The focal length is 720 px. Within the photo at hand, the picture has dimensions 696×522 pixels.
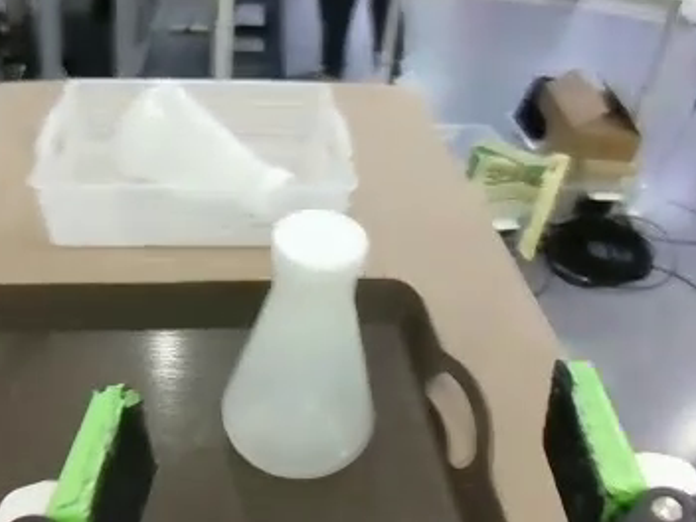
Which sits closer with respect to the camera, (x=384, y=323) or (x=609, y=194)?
(x=384, y=323)

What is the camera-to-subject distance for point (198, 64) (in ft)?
9.70

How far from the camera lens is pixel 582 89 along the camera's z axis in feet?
7.41

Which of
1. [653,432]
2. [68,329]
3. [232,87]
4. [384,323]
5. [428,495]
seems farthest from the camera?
[653,432]

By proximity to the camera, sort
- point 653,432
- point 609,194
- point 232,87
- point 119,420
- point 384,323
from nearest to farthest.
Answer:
point 119,420 < point 384,323 < point 232,87 < point 653,432 < point 609,194

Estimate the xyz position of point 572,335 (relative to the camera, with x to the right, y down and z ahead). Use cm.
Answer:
(62.0, 20.8, 191.3)

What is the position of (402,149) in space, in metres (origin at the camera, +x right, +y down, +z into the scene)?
(0.064, -0.130, 0.827)

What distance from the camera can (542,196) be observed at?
193.2 cm

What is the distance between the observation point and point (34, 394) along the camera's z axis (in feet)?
1.61

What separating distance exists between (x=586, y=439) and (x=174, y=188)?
53.0 cm

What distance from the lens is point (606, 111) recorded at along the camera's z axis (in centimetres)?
216.8

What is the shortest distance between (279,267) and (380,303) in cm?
21.8

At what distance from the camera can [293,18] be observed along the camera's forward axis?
3.30m

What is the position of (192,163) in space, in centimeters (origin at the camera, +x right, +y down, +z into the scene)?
(-14.6, -9.1, 65.8)

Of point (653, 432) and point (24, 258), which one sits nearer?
point (24, 258)

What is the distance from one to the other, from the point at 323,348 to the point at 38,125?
21.82 inches

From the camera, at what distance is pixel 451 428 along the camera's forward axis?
515 millimetres

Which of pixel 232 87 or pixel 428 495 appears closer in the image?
pixel 428 495

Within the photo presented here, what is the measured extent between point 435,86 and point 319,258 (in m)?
2.83

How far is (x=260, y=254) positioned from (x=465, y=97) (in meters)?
2.53

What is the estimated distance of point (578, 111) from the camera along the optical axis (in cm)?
213.4

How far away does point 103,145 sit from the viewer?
760 mm

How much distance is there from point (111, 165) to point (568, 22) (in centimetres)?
392.9
